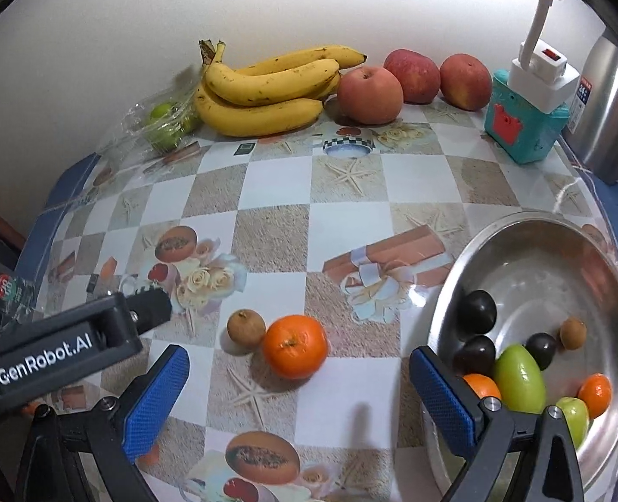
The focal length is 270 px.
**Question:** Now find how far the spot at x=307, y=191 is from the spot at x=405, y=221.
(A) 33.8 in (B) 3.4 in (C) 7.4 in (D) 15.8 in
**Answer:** B

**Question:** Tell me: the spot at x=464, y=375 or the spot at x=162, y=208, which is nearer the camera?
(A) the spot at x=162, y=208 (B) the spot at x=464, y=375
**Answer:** B

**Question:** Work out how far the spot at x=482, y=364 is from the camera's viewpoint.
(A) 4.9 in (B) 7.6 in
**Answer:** A

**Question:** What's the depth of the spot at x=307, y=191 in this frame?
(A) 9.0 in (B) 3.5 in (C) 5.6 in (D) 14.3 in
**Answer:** A

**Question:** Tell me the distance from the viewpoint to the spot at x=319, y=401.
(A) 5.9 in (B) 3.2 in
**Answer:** A

